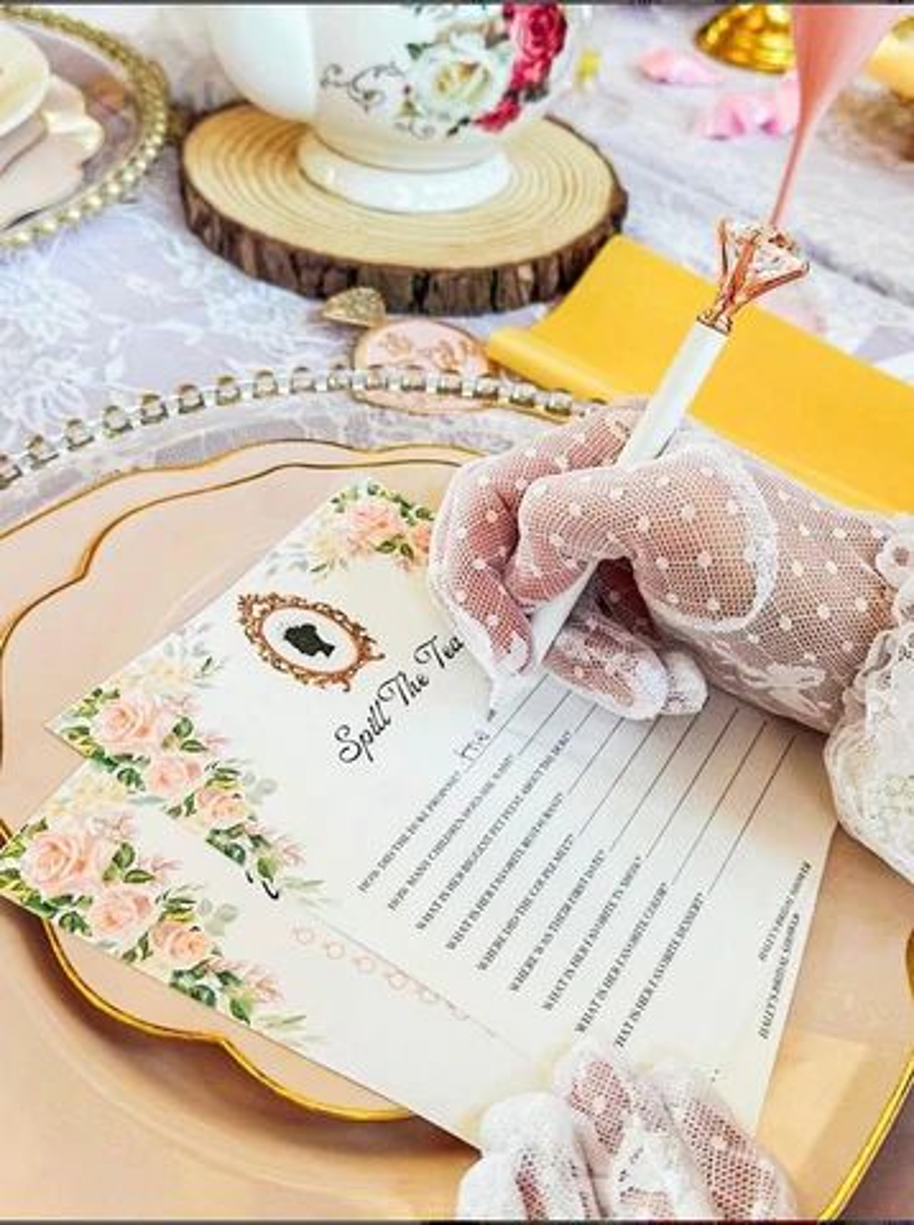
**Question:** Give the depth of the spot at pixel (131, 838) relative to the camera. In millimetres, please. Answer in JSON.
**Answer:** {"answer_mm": 571}

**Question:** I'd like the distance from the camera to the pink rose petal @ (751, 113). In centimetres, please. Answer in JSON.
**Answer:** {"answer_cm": 99.0}

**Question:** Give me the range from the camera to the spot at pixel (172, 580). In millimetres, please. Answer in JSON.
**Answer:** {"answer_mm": 646}

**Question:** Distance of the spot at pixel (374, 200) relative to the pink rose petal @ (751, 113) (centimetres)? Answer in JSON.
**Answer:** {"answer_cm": 21.9}

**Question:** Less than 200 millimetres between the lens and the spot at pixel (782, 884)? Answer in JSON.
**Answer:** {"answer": false}

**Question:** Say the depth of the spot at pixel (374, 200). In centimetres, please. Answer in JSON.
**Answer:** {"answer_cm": 86.3}

